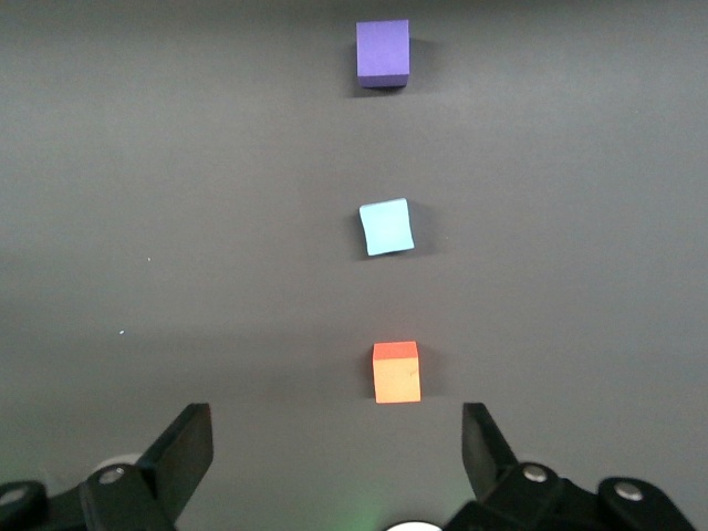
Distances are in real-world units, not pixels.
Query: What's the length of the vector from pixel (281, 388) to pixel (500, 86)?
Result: The actual distance between pixel (281, 388) and pixel (500, 86) is close to 0.525m.
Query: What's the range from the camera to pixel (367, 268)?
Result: From the lens, pixel (367, 268) is about 0.607m away.
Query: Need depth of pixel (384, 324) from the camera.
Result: From the lens, pixel (384, 324) is about 0.621m away.
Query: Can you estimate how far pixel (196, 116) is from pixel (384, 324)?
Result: A string stretched from pixel (384, 324) to pixel (196, 116) would measure 0.391m.
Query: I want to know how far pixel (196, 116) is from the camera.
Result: From the viewpoint of this photo, pixel (196, 116) is 0.584m away.
